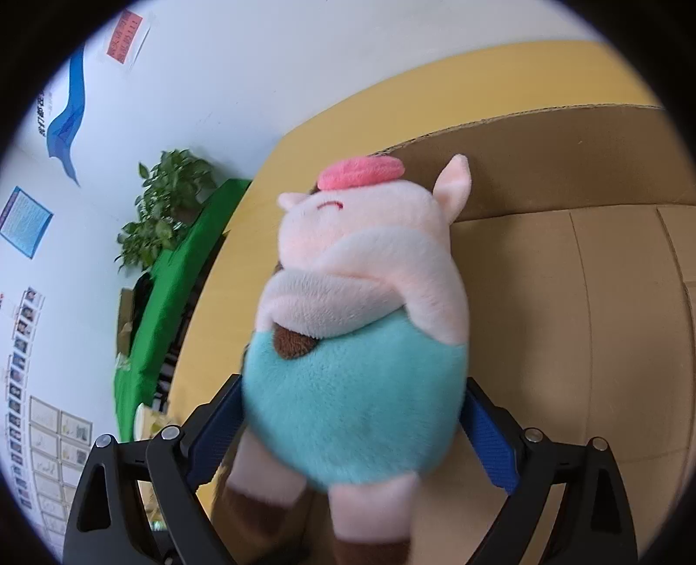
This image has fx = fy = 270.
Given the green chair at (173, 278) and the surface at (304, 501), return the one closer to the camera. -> Of the green chair at (173, 278) and the surface at (304, 501), the lower depth value goes to the surface at (304, 501).
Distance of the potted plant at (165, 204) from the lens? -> Looking through the camera, the potted plant at (165, 204) is about 768 mm away.
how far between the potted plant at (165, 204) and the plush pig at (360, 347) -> The direct distance between the potted plant at (165, 204) and the plush pig at (360, 347) works out to 1032 mm.
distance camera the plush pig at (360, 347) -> Seen from the camera, the plush pig at (360, 347) lies at a depth of 82 mm.
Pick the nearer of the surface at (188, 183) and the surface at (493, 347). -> Of the surface at (493, 347) and the surface at (188, 183), the one nearer the lens is the surface at (493, 347).
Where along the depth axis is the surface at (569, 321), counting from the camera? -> The distance from the camera to the surface at (569, 321) is 114 mm.
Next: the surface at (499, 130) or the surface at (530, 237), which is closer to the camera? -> In the depth comparison of the surface at (499, 130) and the surface at (530, 237), the closer one is the surface at (499, 130).
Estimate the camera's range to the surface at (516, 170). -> The surface at (516, 170) lies at roughly 132 mm from the camera.
